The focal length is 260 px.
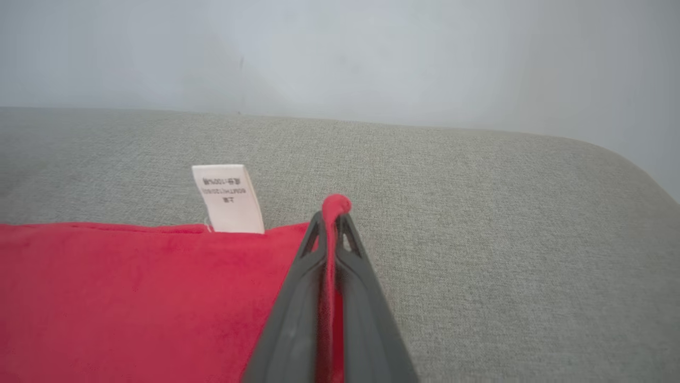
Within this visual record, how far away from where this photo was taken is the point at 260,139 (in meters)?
0.257

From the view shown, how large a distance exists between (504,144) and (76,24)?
24.76 inches

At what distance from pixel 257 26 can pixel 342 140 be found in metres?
0.247

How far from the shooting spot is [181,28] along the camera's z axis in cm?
37.1

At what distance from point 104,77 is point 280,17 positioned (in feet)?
1.113

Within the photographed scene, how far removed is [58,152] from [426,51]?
0.447 metres

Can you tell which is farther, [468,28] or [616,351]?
[468,28]

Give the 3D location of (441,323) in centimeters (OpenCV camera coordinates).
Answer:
(5.2, 5.8, 13.3)

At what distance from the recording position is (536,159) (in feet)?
0.796

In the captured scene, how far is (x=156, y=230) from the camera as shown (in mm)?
169

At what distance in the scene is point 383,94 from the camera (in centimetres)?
41.1

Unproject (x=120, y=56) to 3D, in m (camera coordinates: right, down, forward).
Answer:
(-0.357, -0.250, 0.405)

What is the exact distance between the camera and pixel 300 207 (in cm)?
18.6

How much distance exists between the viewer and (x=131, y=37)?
0.384 metres

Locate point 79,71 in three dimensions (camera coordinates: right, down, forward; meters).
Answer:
(-0.455, -0.241, 0.428)

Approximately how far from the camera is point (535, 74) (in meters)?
0.365

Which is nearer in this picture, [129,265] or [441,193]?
[129,265]

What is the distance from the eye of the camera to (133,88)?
443 mm

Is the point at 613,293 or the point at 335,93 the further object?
the point at 335,93

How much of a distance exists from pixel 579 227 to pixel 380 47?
1.066ft

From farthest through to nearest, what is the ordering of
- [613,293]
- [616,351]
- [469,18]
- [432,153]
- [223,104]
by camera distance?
[223,104] > [469,18] > [432,153] > [613,293] > [616,351]

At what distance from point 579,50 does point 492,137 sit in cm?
22.6

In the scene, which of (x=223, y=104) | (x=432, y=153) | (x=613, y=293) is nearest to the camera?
(x=613, y=293)
